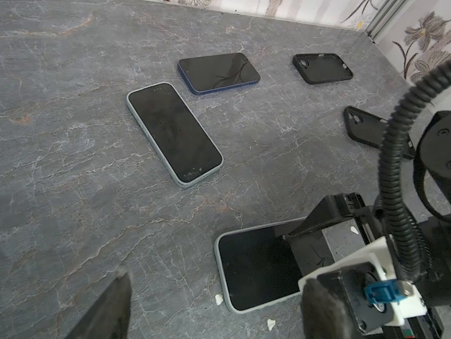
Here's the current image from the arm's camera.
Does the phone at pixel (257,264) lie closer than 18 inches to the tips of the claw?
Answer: yep
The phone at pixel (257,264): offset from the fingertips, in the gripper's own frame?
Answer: 1.8 inches to the right / 6.5 inches down / 5.7 inches forward
